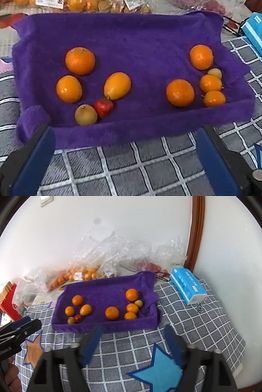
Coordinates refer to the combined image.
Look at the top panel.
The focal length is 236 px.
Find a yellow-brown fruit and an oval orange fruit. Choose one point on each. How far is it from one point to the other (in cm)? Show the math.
Yellow-brown fruit: pixel (86, 115), depth ≈ 26.4 cm
Oval orange fruit: pixel (117, 85), depth ≈ 30.1 cm
Offset in the image plane ≈ 4.7 cm
Depth offset = 30.1 - 26.4 = 3.7 cm
Straight-line distance = √(offset in the image plane² + depth offset²) = √(4.7² + 3.7²) = 6.0 cm
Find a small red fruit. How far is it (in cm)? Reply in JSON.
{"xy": [104, 107], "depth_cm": 28.0}
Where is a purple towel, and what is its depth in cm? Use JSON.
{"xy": [145, 38], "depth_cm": 41.6}
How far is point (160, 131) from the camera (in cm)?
28.0
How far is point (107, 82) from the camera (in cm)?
30.5
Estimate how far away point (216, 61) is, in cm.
40.2
